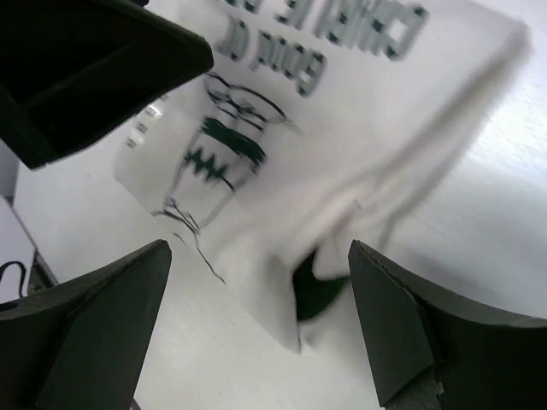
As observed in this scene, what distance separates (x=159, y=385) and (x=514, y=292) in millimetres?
374

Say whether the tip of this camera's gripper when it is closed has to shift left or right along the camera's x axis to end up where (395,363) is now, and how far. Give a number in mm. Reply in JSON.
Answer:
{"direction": "right", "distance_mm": 41}

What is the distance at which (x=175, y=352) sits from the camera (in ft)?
1.208

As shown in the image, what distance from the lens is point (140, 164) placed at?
1.277 ft

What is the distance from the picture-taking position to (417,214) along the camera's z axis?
0.211m

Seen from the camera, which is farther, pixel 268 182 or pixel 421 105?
pixel 268 182

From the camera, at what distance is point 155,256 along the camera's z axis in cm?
12.8

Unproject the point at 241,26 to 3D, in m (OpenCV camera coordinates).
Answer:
(-0.028, -0.159, 0.288)

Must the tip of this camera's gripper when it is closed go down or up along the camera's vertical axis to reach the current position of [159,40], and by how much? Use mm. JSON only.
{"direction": "up", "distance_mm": 82}

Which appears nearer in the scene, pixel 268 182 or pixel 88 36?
pixel 88 36

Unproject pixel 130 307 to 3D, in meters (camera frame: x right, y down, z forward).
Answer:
(-0.046, 0.031, 0.107)

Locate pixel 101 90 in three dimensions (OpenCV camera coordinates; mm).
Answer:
(-64, -44, 123)

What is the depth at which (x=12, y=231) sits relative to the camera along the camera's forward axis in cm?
64.4

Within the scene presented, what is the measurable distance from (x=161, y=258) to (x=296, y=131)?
0.161 meters

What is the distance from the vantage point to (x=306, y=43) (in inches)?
9.88

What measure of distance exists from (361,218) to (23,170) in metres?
0.661

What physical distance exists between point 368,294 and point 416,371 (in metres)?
0.040

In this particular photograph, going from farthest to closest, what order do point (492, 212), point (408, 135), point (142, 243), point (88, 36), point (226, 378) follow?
point (142, 243)
point (226, 378)
point (408, 135)
point (492, 212)
point (88, 36)

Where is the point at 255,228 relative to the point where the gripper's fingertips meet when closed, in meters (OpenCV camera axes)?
(-0.009, -0.001, 0.142)

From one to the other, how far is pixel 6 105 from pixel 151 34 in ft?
0.179

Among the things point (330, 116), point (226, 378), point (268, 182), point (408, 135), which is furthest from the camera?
point (226, 378)

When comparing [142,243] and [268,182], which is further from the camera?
[142,243]

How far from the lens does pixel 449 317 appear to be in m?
0.067

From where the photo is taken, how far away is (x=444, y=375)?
68 mm

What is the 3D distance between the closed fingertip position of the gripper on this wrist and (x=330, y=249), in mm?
112

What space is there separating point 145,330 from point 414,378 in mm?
90

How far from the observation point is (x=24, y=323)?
62mm
